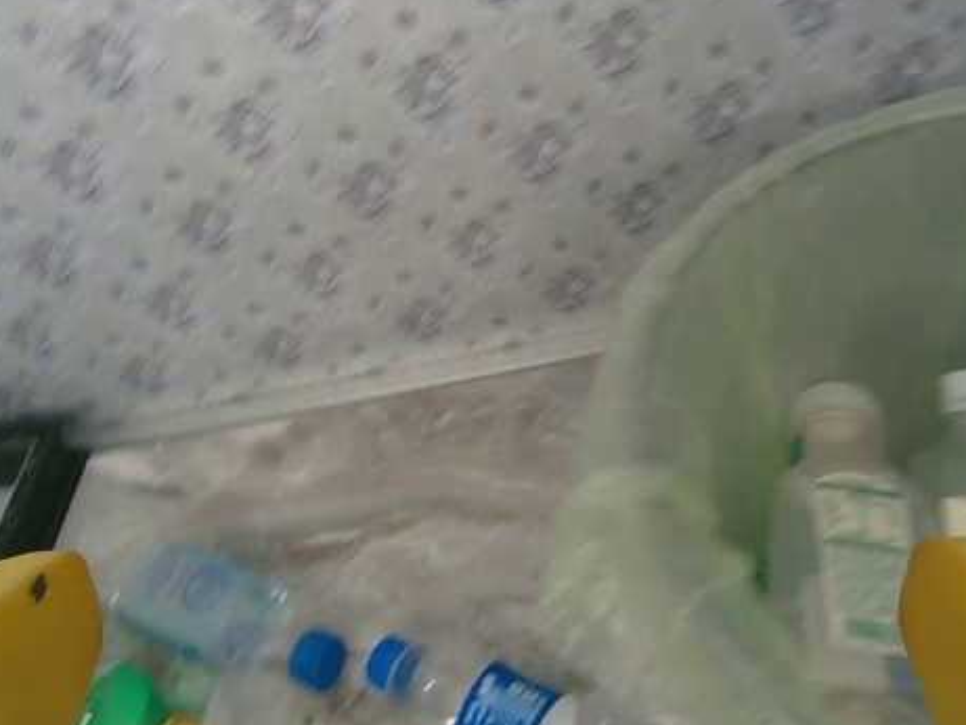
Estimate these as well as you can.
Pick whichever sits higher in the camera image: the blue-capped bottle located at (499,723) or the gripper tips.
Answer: the gripper tips
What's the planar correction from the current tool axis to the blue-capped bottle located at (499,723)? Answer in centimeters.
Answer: right by 0.4 centimeters, then down by 29.7 centimeters
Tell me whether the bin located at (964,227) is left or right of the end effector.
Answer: right
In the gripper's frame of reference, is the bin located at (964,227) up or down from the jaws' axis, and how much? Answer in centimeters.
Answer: down by 5.0 centimeters
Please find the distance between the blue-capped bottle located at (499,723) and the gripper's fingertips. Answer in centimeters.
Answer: 35.7 centimeters
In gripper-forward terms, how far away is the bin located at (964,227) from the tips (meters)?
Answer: 0.235 meters
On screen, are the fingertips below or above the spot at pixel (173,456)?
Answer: below
